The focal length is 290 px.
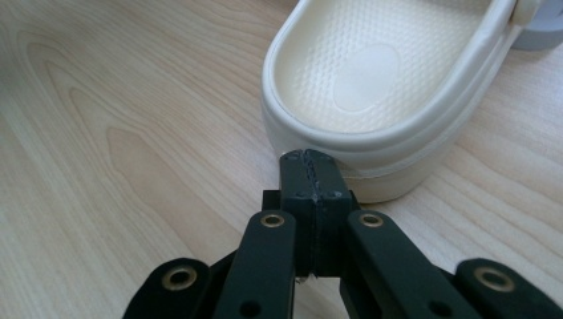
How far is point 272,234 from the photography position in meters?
0.066

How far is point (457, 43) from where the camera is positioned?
0.113 m

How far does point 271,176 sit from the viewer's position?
14.9 centimetres

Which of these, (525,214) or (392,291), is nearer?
(392,291)

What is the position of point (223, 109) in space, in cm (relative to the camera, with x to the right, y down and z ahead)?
(-3.5, -3.0, 17.5)

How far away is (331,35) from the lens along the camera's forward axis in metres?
0.140

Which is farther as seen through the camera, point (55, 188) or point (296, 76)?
point (55, 188)

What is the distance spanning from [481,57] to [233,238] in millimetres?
119

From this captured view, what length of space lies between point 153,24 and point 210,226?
0.182 meters

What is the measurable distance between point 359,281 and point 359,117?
64 mm

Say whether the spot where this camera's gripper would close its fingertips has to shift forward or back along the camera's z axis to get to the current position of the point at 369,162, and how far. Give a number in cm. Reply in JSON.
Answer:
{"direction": "back", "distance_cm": 1.8}

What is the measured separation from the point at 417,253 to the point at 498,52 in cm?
8.4

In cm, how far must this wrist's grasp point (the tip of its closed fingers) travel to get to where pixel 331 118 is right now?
2.5

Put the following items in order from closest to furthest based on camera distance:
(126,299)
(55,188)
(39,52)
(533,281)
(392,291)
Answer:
(392,291), (533,281), (126,299), (55,188), (39,52)

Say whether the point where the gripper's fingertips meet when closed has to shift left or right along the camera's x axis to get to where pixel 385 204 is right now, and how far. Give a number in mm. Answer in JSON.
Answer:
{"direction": "right", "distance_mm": 35}

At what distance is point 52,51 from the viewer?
0.775 feet

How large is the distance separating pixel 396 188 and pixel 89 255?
14.8 cm

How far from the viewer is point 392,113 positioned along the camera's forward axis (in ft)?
0.354

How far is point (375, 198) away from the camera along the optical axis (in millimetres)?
111

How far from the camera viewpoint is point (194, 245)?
0.137 metres

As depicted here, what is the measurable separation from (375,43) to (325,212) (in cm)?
9.4

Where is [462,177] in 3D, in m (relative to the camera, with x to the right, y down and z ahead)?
(0.084, 0.008, 0.132)

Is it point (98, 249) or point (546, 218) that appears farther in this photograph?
point (98, 249)

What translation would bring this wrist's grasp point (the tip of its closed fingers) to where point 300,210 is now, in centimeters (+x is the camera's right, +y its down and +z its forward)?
(-0.4, 0.7, -3.5)

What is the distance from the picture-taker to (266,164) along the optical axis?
0.153 metres

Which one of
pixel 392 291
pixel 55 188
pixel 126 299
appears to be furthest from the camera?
pixel 55 188

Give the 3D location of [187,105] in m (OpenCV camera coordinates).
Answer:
(-0.059, -0.034, 0.182)
